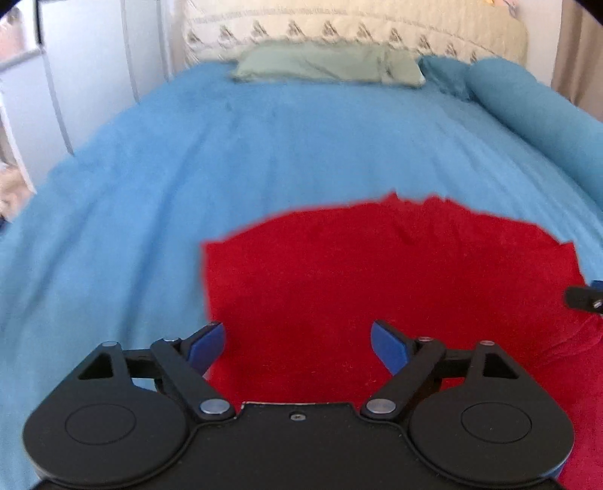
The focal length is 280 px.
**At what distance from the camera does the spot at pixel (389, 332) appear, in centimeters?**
Around 11.8 cm.

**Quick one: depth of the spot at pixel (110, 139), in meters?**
About 0.427 m from the camera.

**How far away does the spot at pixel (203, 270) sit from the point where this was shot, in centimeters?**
It's about 23.5 cm away.

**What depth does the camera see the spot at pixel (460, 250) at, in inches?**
The depth is 10.1 in.

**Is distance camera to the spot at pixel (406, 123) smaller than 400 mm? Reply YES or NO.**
NO

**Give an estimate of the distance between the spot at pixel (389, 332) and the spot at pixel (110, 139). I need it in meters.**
The distance is about 0.587 m.

